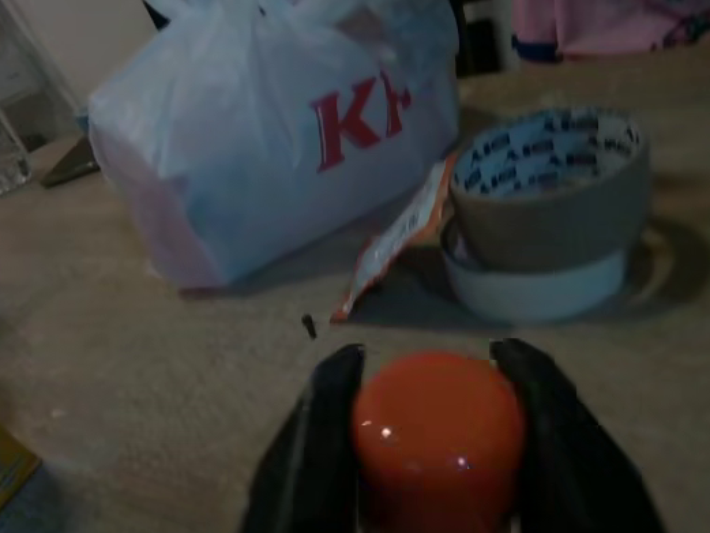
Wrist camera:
Q1. I'm trying to figure out how much farther back point column 74, row 263 is than point column 333, row 180. Any idea?
A1. Roughly 12.2 centimeters.

Q2. Estimate the distance between the camera and the small orange-capped bottle at column 436, row 449.
A2. Estimated at 7.2 centimeters.

Q3. Quick one: depth of point column 669, row 132?
A3. Somewhere near 29.1 centimeters.

Q4. In three-dimensional space, how far apart are point column 333, row 180 and the small orange-capped bottle at column 436, row 449?
A4. I get 22.9 centimeters.

Q5. Say whether point column 11, row 458 is located less than 10 centimeters from the camera that shot this.
A5. nope

Q6. Find the distance between point column 676, row 214 and the camera.
A6. Approximately 23.4 centimeters.

Q7. depth of point column 3, row 490
A7. The depth is 22.7 centimeters.

Q8. Length of the straight line joining point column 3, row 490 and point column 106, row 404?
A8. About 4.8 centimeters.

